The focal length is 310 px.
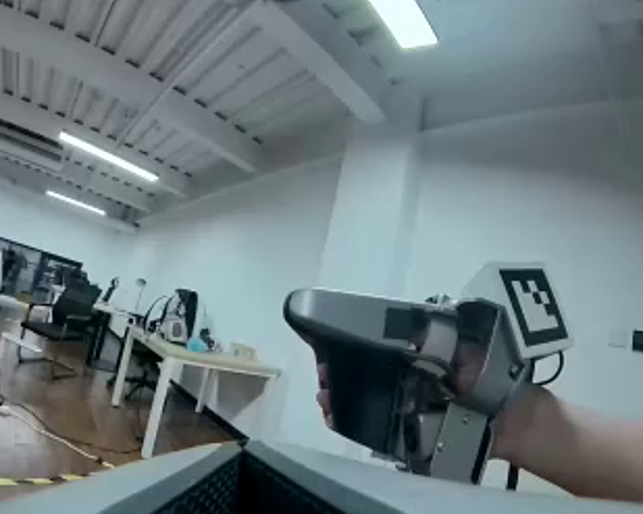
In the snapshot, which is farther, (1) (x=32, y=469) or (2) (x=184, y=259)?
(2) (x=184, y=259)

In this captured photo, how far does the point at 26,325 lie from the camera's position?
2.090 metres

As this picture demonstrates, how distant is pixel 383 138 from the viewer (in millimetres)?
2292

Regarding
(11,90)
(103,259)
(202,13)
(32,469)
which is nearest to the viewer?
(32,469)

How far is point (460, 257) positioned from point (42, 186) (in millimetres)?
6501

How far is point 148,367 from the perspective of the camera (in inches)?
114.44

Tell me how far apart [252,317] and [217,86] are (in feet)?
7.333

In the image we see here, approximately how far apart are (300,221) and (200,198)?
85.99 inches

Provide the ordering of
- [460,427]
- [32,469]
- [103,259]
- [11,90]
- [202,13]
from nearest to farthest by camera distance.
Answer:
[460,427] → [32,469] → [202,13] → [11,90] → [103,259]

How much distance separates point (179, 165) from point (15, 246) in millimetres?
3472

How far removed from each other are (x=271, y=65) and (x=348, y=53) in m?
0.781

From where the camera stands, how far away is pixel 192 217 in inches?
173.15

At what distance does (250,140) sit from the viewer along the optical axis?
11.170 ft

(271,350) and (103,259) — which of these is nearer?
(271,350)

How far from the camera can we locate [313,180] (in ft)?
9.702

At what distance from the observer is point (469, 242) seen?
1.906 meters

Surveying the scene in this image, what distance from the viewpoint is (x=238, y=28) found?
2.062 meters

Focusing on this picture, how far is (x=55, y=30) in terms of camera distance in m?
1.784

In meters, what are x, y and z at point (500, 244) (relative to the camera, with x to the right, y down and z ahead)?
(1.026, -0.084, 1.788)

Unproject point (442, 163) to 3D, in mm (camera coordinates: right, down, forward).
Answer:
(830, -634, 2162)

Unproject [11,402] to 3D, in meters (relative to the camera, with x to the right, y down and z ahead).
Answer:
(-2.128, 1.014, 1.364)

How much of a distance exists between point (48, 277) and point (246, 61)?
5.127m

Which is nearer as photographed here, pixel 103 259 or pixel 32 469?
pixel 32 469
